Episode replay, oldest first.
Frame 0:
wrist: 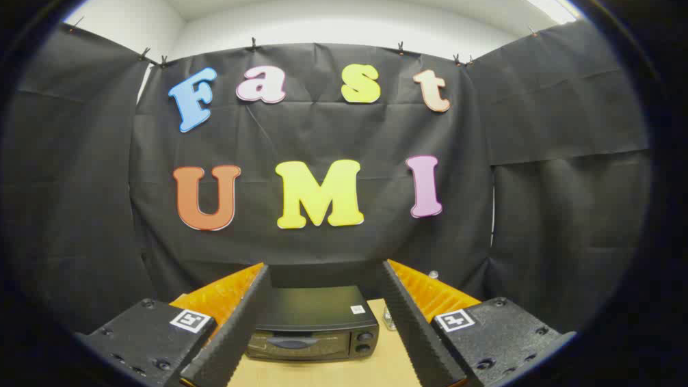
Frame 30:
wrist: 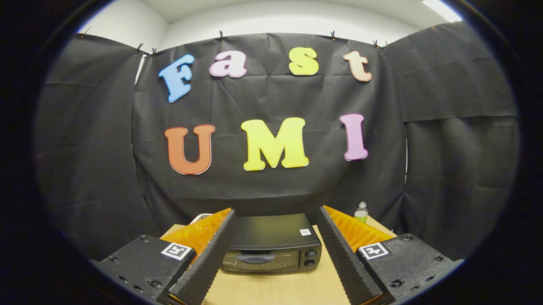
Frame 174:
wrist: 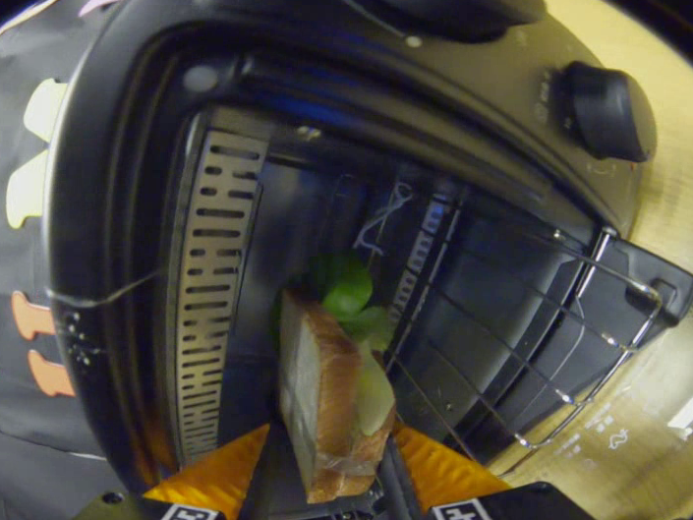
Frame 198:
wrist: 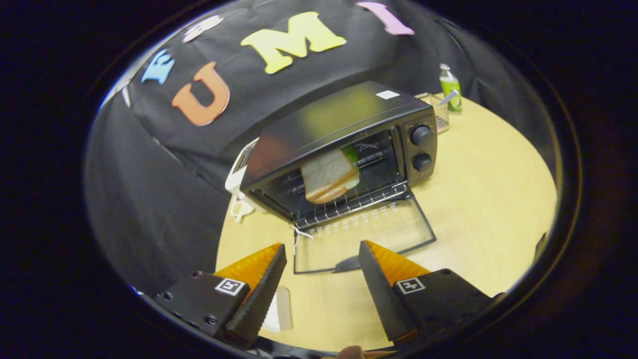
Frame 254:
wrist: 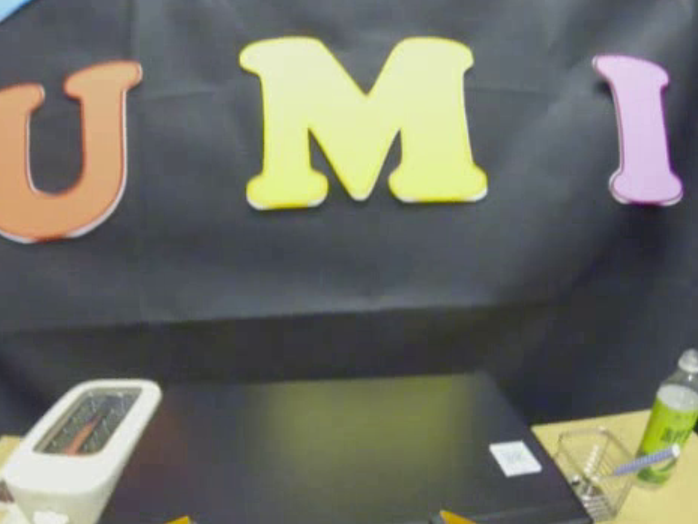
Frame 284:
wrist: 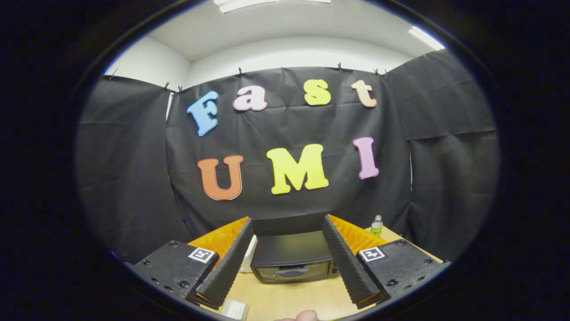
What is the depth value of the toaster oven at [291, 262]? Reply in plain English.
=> The camera's distance to the toaster oven at [291, 262] comes out to 14.6 inches.
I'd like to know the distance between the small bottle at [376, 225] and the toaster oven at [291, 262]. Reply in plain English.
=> Straight-line distance, the small bottle at [376, 225] to the toaster oven at [291, 262]: 18.4 inches.
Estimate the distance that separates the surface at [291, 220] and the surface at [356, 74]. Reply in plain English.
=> Measured in 3D, the distance from the surface at [291, 220] to the surface at [356, 74] is 53.9 inches.
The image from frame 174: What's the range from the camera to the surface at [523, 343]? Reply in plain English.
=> The estimated depth of the surface at [523, 343] from the camera is 6.1 inches.
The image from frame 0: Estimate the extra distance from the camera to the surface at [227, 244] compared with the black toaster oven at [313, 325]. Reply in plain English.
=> Compared with the black toaster oven at [313, 325], the surface at [227, 244] is farther from the lens by 14.0 inches.
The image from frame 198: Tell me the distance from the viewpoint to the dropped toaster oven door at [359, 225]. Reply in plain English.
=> The dropped toaster oven door at [359, 225] lies at roughly 12.0 inches from the camera.
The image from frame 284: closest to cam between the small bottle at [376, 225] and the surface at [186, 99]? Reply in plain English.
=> For the small bottle at [376, 225] versus the surface at [186, 99], closer to the camera is the small bottle at [376, 225].
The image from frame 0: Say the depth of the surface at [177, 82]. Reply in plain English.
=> The estimated depth of the surface at [177, 82] from the camera is 28.8 inches.
